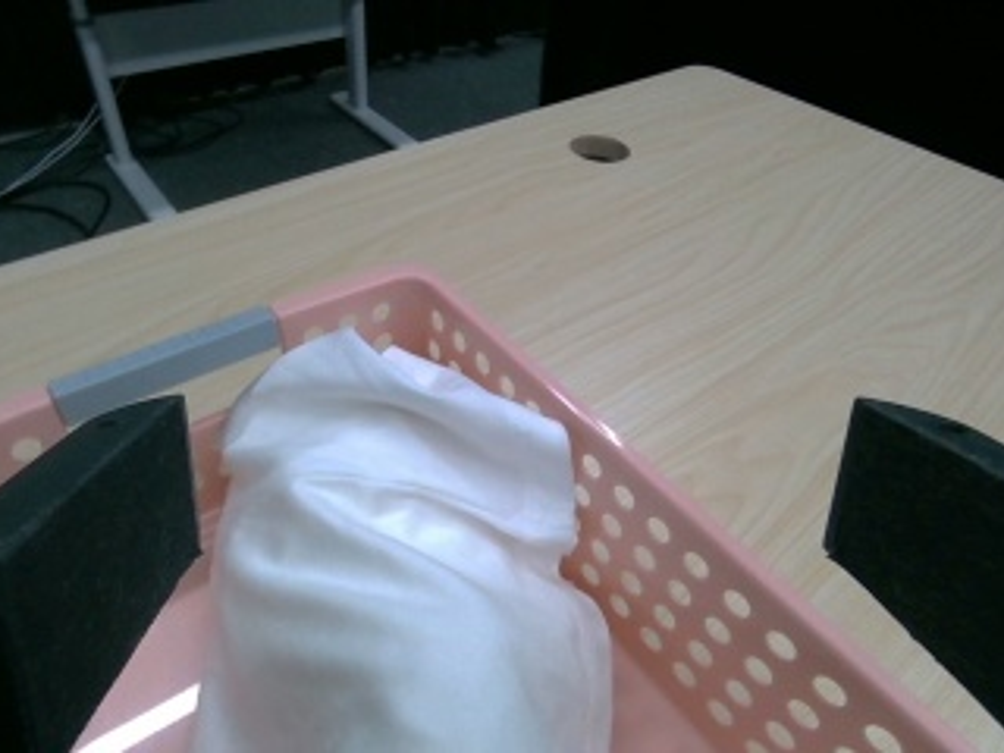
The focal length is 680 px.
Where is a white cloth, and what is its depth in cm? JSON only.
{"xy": [412, 641], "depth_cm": 17.6}
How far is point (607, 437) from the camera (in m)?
0.220
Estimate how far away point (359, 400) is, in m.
0.244
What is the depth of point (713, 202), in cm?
50.5
